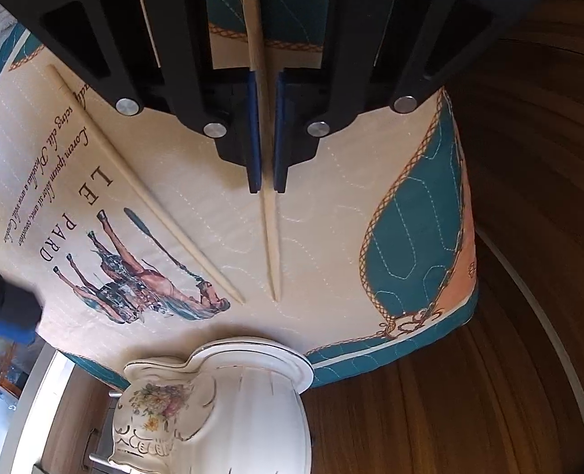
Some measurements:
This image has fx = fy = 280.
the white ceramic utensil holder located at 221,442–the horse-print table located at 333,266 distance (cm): 12.2
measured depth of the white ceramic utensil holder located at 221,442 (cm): 11.8
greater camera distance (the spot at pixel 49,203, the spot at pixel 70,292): spot at pixel 70,292
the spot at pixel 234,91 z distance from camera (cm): 6.8
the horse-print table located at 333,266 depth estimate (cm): 16.4
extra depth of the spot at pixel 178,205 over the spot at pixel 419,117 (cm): 2.7
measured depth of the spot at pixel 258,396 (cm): 14.9
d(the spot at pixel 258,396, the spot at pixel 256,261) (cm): 8.4
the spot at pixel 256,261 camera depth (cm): 16.3
